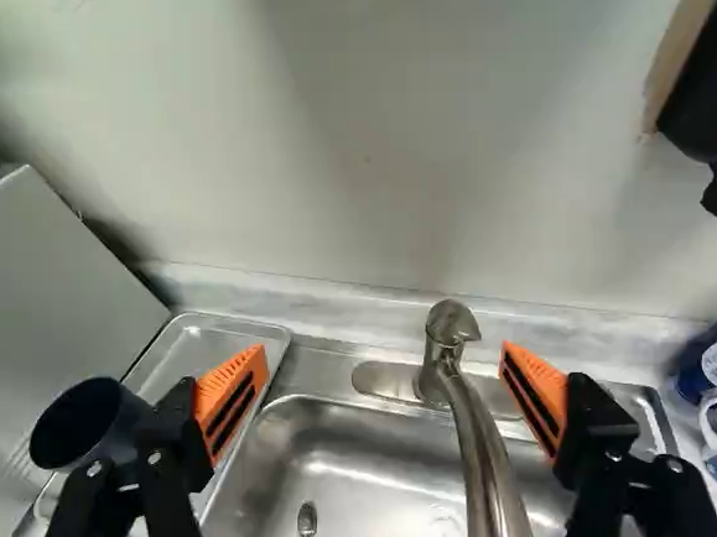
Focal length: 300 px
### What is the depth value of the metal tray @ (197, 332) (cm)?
56.4 cm.

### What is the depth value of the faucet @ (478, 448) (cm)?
20.4 cm.

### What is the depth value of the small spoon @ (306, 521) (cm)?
49.5 cm.

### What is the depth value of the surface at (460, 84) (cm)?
25.1 cm.

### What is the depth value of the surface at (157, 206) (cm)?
45.9 cm.

